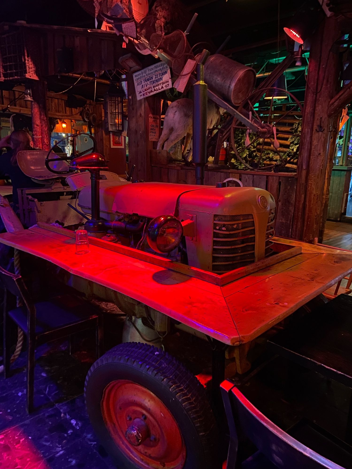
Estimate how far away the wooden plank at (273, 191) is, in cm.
451.2
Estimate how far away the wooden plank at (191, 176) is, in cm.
543.8
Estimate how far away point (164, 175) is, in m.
5.793
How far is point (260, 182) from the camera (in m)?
4.605
